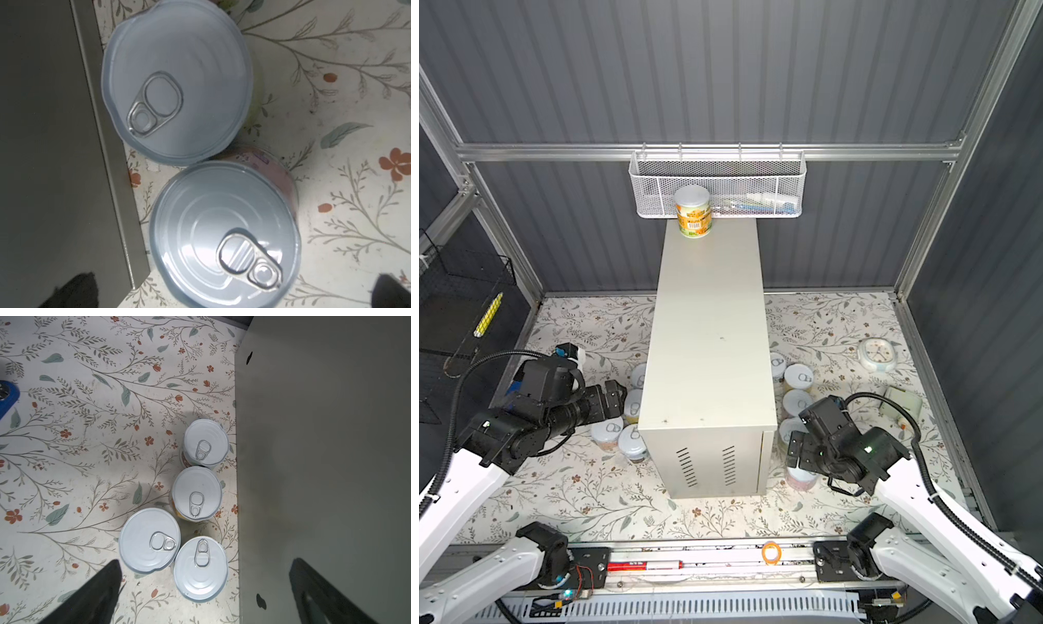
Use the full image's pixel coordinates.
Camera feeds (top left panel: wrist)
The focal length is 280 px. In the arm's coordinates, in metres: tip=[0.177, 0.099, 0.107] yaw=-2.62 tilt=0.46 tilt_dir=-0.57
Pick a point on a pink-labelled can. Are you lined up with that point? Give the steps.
Pink-labelled can: pixel (225, 237)
Spot straight below the gripper: (248, 241)
Gap right in the image ≈ -0.011 m
Gap up in the image ≈ 0.001 m
Image right, in the arm's axes = (cos(yaw), sin(yaw)) = (cos(-2.62), sin(-2.62)) = (-0.867, -0.498)
Image up, in the arm's axes = (-sin(yaw), cos(yaw)) = (0.498, -0.867)
Move = gap right × image right + gap up × image up = -0.011 × (-0.867, -0.498) + 0.001 × (0.498, -0.867) = (0.010, 0.005) m
New position = tip + move = (0.177, 0.099) + (0.010, 0.005) = (0.187, 0.104) m
Length of the move = √(0.010² + 0.005²) = 0.011 m
Lined up (within 0.02 m)? 0.011 < 0.02, so yes
